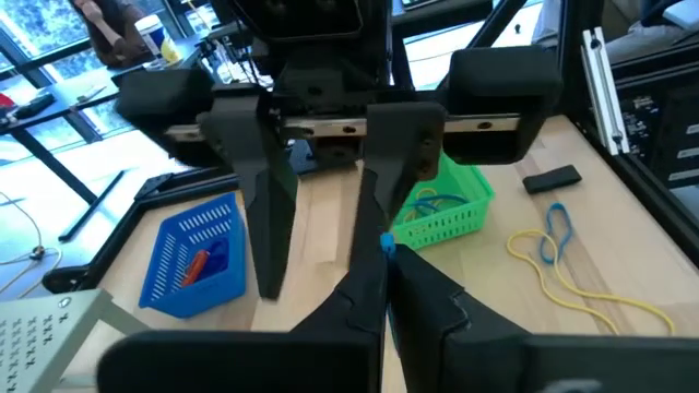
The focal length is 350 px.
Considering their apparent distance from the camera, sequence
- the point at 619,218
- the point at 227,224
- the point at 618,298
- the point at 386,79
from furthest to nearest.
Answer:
the point at 227,224 > the point at 619,218 > the point at 618,298 > the point at 386,79

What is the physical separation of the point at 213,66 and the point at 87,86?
2.395 feet

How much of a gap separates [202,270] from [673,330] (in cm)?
49.4

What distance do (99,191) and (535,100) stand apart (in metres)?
3.224

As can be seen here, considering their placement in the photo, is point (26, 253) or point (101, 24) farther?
point (26, 253)

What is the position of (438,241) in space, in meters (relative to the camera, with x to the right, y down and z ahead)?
(0.097, 0.048, 0.402)

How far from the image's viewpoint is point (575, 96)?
1.552ft

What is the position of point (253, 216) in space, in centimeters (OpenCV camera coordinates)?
(-4.4, 0.7, 15.6)

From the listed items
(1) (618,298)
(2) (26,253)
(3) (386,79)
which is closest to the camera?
(3) (386,79)

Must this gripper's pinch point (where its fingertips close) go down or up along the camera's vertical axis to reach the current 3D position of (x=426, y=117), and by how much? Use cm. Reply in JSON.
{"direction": "up", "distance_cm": 5.2}

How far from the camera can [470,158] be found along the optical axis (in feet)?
0.576

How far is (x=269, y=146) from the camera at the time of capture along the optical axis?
0.520 feet

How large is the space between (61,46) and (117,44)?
1172mm

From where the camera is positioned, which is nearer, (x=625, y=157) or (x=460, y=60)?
(x=460, y=60)

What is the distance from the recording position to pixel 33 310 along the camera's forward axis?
0.277m

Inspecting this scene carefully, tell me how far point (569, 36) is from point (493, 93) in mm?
397

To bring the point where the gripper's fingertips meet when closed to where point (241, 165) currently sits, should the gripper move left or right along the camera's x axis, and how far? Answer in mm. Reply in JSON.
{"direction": "left", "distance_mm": 59}

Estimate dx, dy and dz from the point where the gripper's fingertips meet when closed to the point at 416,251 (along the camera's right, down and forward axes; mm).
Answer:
(63, 40, 294)

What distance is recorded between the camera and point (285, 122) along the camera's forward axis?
0.544ft

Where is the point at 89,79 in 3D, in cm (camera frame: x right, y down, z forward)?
(-162.6, -74.5, 215.6)

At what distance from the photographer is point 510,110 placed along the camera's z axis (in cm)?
15.1

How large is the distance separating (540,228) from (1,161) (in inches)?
171.23

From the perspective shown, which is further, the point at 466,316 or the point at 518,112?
the point at 518,112

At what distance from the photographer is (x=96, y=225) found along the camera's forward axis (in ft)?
7.719

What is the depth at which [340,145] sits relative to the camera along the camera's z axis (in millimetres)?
183

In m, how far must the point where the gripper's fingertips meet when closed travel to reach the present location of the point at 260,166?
0.075

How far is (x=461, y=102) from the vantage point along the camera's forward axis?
14.4cm
